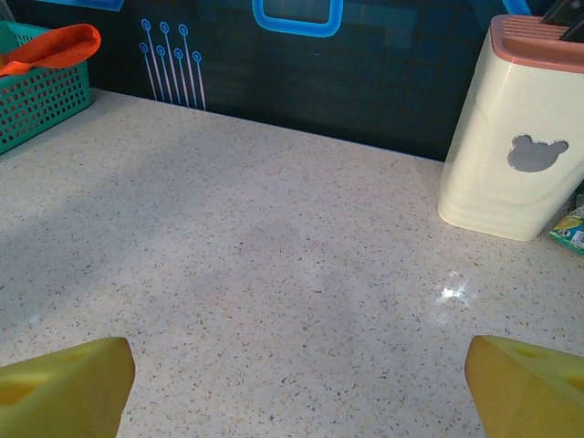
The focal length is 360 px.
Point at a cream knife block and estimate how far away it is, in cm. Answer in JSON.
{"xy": [511, 155], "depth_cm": 34.7}
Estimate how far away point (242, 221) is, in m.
0.441
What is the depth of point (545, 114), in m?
0.311
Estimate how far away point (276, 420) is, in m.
0.284
